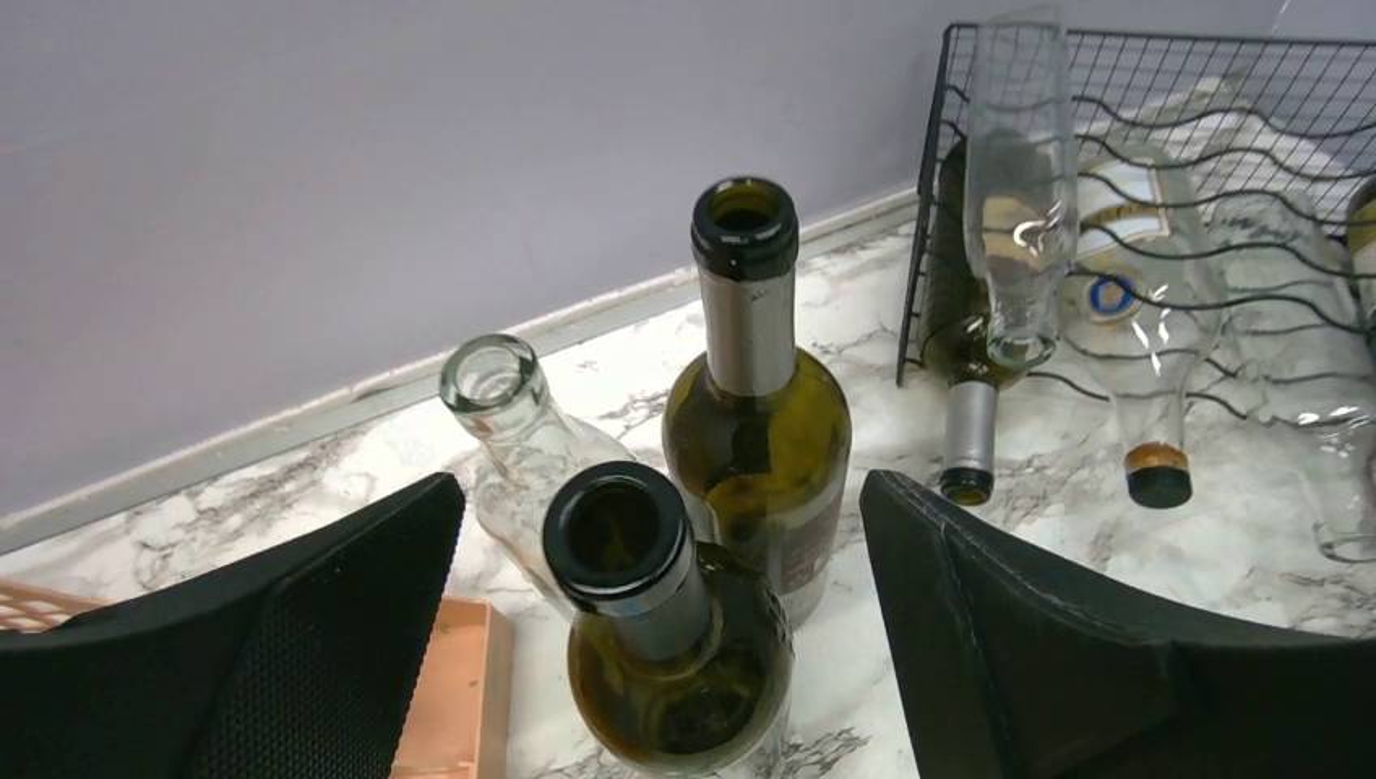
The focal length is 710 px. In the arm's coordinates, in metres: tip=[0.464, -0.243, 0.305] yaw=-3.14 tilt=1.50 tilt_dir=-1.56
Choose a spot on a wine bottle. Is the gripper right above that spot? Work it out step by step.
Wine bottle: pixel (953, 320)
Where the gripper would land: (660, 486)
Gap right in the image ≈ 0.151 m
Gap up in the image ≈ 0.221 m
Image right, in the arm's axes = (cos(yaw), sin(yaw)) = (cos(-3.14), sin(-3.14)) = (-1.000, -0.002)
Image up, in the arm's axes = (-sin(yaw), cos(yaw)) = (0.002, -1.000)
Move = gap right * image right + gap up * image up = 0.151 * (-1.000, -0.002) + 0.221 * (0.002, -1.000) = (-0.151, -0.221) m
Goal = tip + move = (0.464, -0.243) + (-0.151, -0.221) = (0.313, -0.464) m
Distance to move = sqrt((-0.151)^2 + (-0.221)^2) = 0.268 m
Lined up (within 0.02 m)? 0.268 >= 0.02, so no
